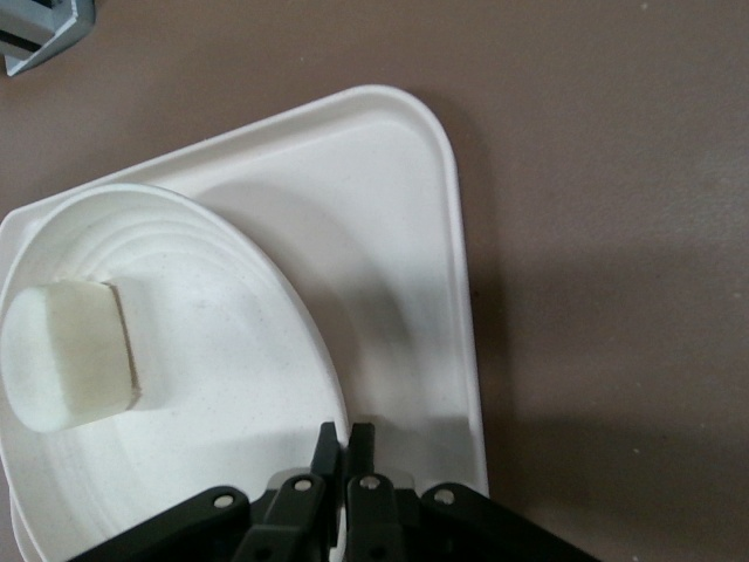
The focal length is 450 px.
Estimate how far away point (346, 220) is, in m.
0.17
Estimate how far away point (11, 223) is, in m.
0.27
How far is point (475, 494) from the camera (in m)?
0.11
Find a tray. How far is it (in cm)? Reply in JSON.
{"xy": [386, 210], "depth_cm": 16.3}
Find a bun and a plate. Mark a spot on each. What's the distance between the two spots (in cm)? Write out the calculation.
Bun: pixel (64, 358), depth: about 18.1 cm
Plate: pixel (221, 351), depth: about 18.5 cm
Offset in the image plane: about 6.3 cm
Depth offset = 18.5 - 18.1 = 0.4 cm
Straight-line distance = sqrt(offset in the image plane^2 + depth offset^2) = sqrt(6.3^2 + 0.4^2) = 6.3 cm
